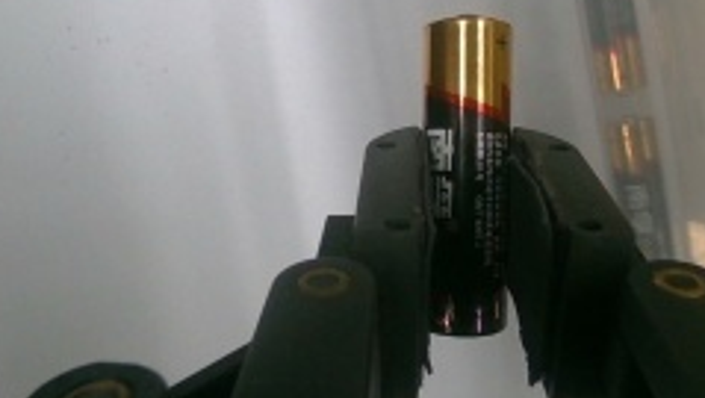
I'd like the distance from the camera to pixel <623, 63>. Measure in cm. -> About 19.9 centimetres.
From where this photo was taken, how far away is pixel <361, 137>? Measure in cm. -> About 20.3 centimetres.
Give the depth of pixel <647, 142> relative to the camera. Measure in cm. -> About 20.2 centimetres.
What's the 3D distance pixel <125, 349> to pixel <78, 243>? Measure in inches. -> About 1.4 inches.
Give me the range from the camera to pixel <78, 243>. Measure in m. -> About 0.209 metres.
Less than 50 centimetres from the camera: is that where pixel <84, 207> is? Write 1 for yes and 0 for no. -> 1
